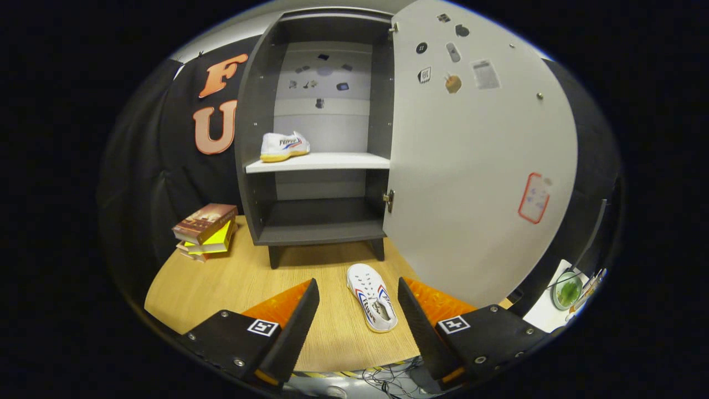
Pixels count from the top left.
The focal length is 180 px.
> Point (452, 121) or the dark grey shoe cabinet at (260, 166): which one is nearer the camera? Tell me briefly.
Point (452, 121), by the look of it.
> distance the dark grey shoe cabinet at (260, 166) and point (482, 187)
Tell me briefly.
Somewhere around 37.8 cm.
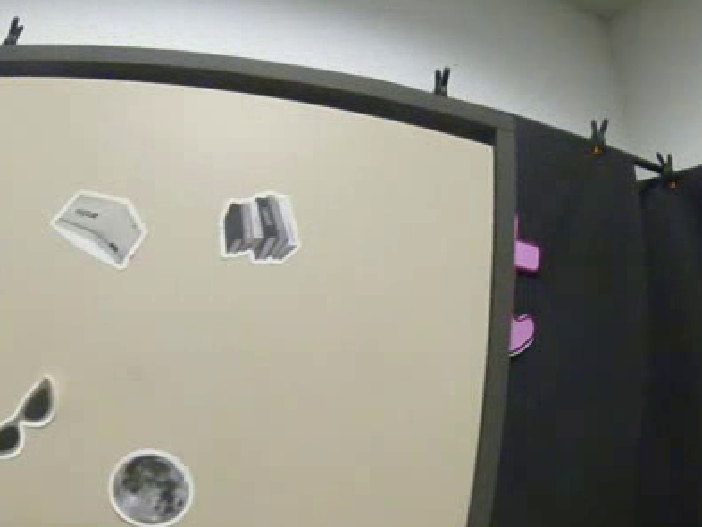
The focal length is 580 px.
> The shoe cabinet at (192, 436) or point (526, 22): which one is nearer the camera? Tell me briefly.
The shoe cabinet at (192, 436), by the look of it.
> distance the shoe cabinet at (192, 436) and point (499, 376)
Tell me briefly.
Somewhere around 16.5 cm.
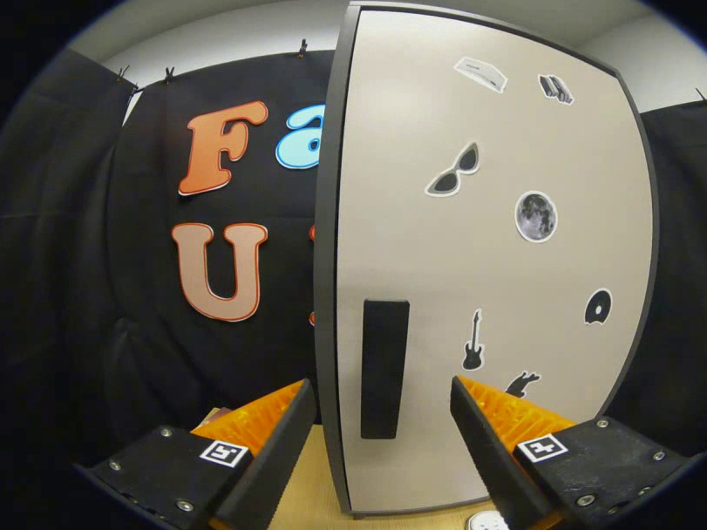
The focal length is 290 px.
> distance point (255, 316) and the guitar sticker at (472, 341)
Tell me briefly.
Somewhere around 59.6 cm.
